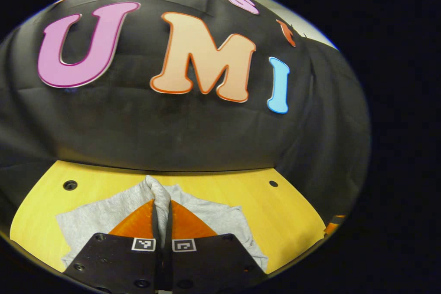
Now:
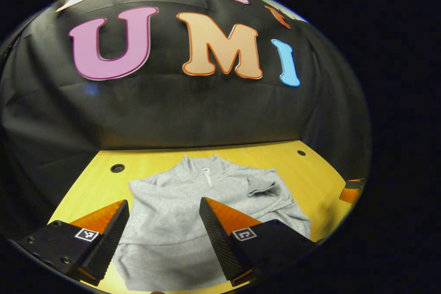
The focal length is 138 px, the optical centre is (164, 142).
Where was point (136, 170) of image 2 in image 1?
[88, 190]
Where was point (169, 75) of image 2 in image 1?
[135, 89]
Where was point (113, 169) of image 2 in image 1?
[66, 185]
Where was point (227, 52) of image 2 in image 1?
[211, 67]
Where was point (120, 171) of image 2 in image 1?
[72, 190]
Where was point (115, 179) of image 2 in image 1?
[66, 197]
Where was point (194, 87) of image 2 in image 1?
[163, 107]
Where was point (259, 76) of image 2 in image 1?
[244, 99]
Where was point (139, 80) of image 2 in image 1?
[99, 91]
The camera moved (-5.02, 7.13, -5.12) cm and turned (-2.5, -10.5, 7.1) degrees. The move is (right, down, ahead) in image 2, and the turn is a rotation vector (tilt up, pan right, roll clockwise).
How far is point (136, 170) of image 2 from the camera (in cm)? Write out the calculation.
Match in image 1: (88, 190)
Lens distortion: too large to triangulate
Estimated depth ≈ 45.0 cm
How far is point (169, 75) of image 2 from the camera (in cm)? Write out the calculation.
Match in image 1: (135, 89)
Lens distortion: too large to triangulate
Estimated depth ≈ 38.8 cm
